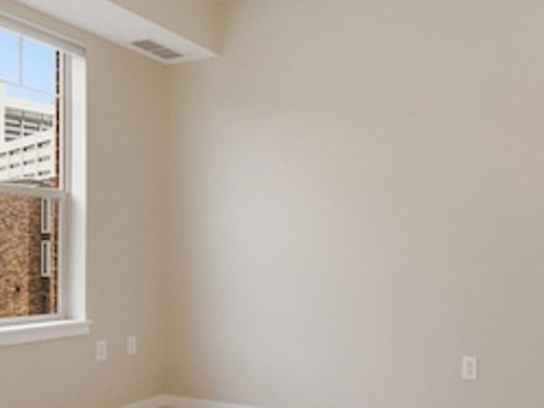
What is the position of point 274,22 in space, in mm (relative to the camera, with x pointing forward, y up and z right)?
(4117, 1203, 31)

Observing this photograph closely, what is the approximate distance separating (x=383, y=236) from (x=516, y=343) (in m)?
0.97

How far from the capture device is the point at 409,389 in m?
3.45

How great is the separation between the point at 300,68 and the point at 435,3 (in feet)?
3.08

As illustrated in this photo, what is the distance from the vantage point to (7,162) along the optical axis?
11.8 feet

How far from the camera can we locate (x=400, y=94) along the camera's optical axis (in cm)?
362

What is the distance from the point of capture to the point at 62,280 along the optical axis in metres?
3.90

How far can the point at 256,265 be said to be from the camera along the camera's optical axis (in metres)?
4.06

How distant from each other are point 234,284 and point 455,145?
1.75 metres

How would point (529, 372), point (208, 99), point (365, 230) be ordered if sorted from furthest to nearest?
1. point (208, 99)
2. point (365, 230)
3. point (529, 372)

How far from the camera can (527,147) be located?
3.21m

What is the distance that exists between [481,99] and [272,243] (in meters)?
1.59

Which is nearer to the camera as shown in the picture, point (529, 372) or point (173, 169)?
point (529, 372)

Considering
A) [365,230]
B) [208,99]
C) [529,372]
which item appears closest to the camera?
[529,372]

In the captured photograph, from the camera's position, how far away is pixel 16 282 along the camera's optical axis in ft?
12.0

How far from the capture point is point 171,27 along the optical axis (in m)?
3.89

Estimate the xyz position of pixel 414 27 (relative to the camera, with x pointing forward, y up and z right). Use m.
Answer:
(3.60, 1.04, 0.86)

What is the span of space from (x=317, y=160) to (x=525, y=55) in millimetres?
1362

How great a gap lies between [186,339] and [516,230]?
7.85 ft

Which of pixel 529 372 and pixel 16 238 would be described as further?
pixel 16 238

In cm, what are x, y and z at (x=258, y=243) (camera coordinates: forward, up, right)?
(406, -28, -7)

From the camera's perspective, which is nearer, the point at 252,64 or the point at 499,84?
the point at 499,84

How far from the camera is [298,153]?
13.0 feet
